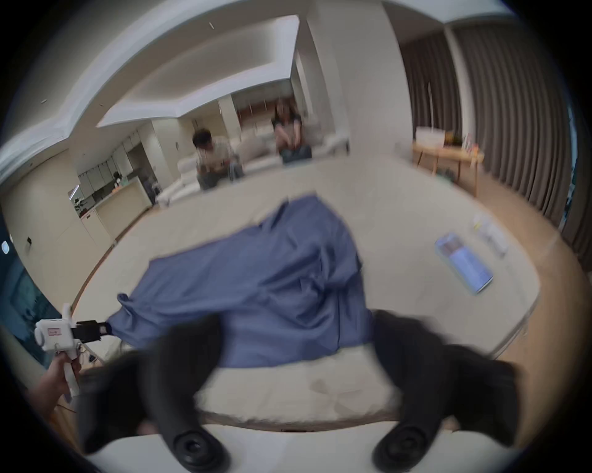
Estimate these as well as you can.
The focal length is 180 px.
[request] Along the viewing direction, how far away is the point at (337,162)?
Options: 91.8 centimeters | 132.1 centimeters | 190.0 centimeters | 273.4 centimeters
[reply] 91.8 centimeters
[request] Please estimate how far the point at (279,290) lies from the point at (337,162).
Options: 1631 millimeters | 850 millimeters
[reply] 850 millimeters
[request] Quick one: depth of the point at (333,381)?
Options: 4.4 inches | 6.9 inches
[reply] 6.9 inches
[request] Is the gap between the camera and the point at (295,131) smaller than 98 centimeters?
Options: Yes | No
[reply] No
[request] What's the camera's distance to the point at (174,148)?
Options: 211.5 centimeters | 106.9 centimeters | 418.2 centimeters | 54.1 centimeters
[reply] 418.2 centimeters
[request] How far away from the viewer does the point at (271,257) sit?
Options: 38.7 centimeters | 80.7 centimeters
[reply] 38.7 centimeters
